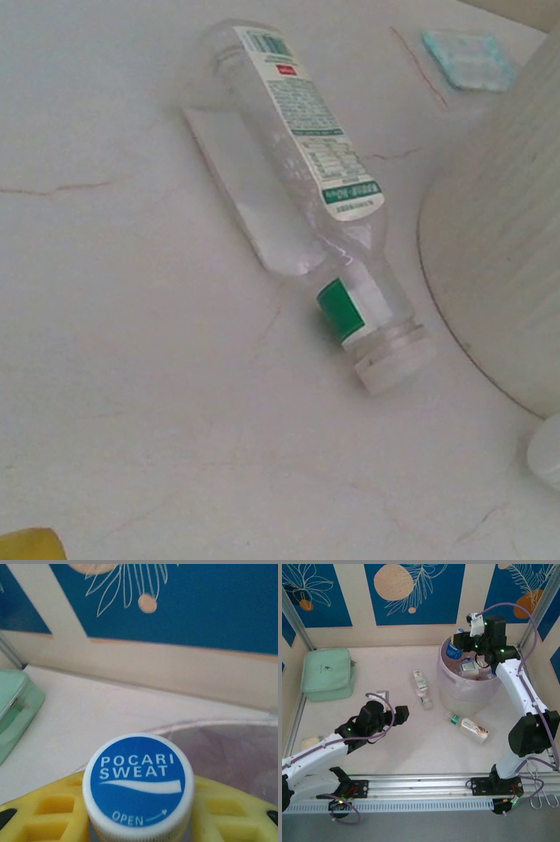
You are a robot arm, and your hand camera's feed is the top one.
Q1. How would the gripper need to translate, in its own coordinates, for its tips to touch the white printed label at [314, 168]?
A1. Estimate: 0.9 cm to the left, 2.8 cm up and 21.6 cm forward.

